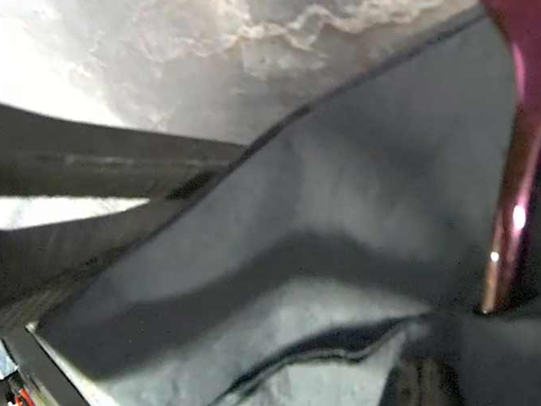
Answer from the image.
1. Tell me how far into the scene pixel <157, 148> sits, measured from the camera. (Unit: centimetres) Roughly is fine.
approx. 10 cm
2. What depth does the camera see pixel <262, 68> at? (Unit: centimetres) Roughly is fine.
approx. 10 cm
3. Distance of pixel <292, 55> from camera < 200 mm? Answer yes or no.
yes
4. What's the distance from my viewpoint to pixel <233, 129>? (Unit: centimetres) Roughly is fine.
approx. 12 cm
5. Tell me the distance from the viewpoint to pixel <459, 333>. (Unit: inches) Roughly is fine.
approx. 3 in
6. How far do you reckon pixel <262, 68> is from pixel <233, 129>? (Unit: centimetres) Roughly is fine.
approx. 2 cm
